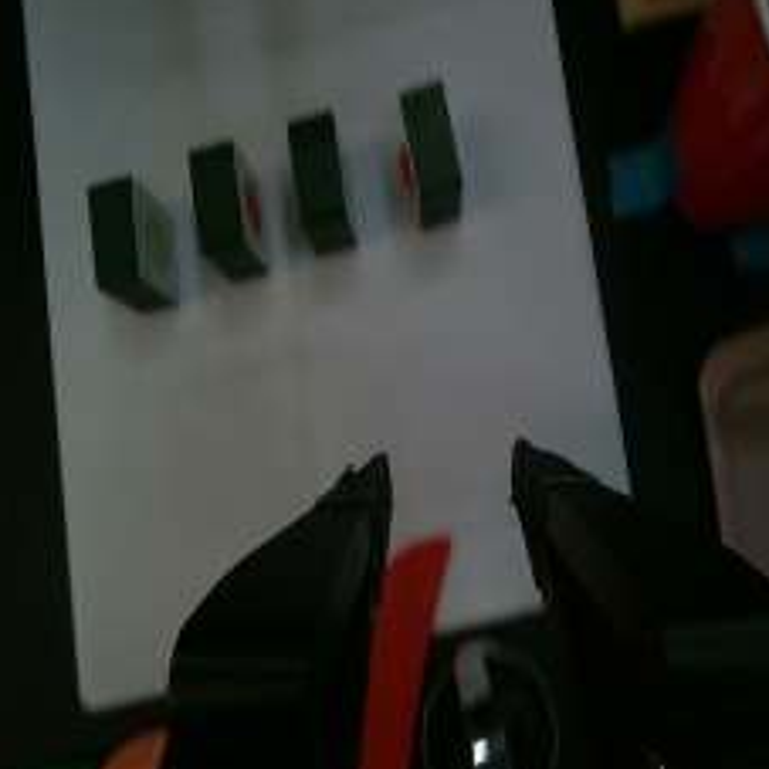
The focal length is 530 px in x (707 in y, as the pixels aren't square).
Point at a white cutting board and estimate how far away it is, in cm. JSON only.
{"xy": [191, 435], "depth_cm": 25.4}
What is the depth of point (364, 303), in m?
0.257
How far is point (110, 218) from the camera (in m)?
0.230
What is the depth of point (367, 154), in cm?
26.2
